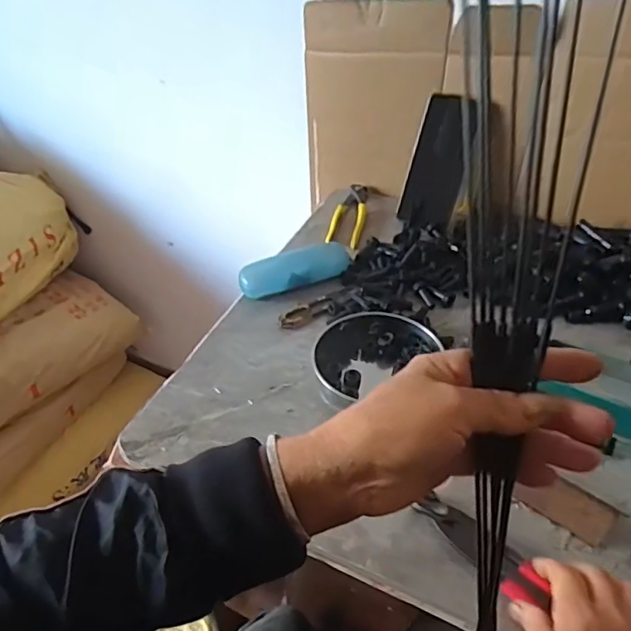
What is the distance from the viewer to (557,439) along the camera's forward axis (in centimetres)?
29.9

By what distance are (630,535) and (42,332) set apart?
45.13 inches

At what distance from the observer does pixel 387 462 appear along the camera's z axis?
0.25 metres

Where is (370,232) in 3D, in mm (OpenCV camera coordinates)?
(73, -112, 860)

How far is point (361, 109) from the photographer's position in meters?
0.92

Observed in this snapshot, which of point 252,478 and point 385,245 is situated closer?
point 252,478

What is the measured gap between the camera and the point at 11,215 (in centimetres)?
109.1

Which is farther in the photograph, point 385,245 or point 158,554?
point 385,245

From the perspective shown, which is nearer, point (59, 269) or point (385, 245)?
point (385, 245)

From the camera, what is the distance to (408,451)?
247 millimetres

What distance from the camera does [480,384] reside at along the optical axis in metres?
0.29

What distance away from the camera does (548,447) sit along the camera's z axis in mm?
301

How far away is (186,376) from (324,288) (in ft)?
0.77

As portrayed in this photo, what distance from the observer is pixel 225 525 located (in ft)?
0.80

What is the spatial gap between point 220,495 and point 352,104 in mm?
783

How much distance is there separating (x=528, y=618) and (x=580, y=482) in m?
0.17

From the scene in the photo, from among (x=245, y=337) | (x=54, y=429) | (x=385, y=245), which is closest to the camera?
(x=245, y=337)

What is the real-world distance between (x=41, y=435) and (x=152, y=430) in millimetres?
842

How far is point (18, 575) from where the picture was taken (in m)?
0.23

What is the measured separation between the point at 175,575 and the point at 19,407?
3.486 feet

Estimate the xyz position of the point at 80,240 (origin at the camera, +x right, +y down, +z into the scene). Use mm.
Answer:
(-616, -180, 1373)

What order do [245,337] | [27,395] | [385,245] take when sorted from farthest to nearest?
[27,395], [385,245], [245,337]

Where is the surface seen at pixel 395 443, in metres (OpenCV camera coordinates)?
(0.036, 0.062, 0.247)
